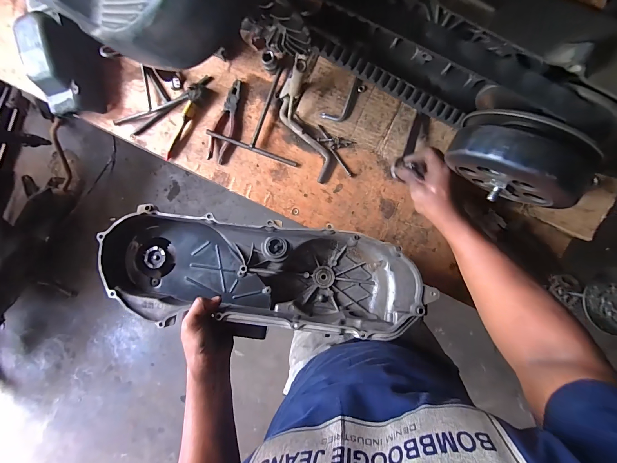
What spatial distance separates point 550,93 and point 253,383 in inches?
56.76

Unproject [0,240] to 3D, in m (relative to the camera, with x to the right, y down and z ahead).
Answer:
(-1.267, 0.036, 1.206)

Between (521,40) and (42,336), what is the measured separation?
2137 mm

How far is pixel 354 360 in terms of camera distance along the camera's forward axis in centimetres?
37.1

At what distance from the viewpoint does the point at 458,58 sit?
0.224 m

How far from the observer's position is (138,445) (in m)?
1.436

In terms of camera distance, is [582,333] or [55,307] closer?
[582,333]

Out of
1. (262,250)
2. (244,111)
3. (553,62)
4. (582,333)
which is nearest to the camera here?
(553,62)

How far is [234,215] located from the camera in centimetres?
134.5

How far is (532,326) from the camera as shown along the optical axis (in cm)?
34.3

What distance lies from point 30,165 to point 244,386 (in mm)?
1482

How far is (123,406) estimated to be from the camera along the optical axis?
1.530 meters

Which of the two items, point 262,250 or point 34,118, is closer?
point 262,250

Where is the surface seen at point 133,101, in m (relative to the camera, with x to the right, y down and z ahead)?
(-0.366, -0.272, 0.614)

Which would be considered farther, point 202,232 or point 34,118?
point 34,118

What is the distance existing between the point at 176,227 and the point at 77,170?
1355 millimetres

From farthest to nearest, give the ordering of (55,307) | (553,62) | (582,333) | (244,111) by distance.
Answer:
(55,307), (244,111), (582,333), (553,62)

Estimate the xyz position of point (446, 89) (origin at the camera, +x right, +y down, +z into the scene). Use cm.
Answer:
(16.1, -16.5, 34.1)

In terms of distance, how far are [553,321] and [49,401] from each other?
2104mm

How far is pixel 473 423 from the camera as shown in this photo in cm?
23.1

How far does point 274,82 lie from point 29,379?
81.17 inches

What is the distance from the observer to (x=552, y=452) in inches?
7.81

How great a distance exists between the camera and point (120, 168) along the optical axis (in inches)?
56.17
